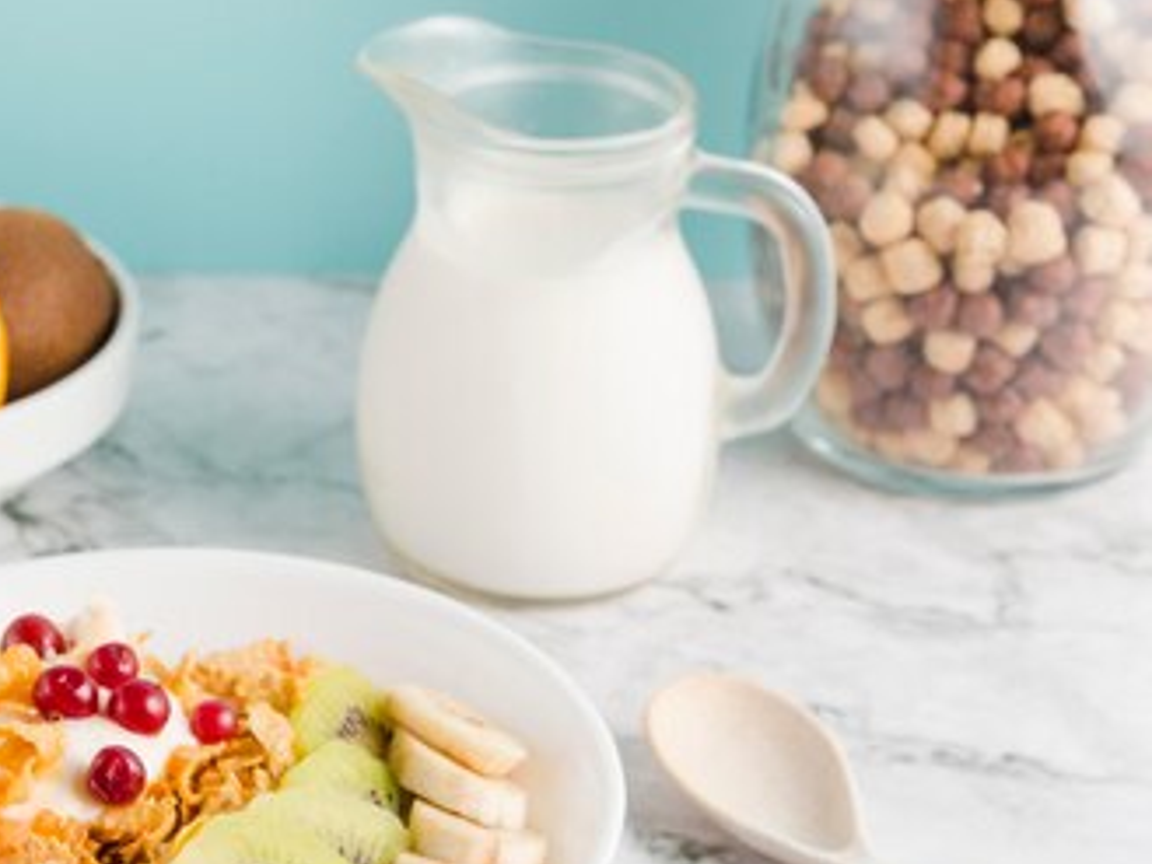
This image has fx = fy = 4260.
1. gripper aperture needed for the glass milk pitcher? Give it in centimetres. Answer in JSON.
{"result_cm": 10.5}
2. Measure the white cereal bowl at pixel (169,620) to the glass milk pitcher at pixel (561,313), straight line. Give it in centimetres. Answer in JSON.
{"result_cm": 12.0}
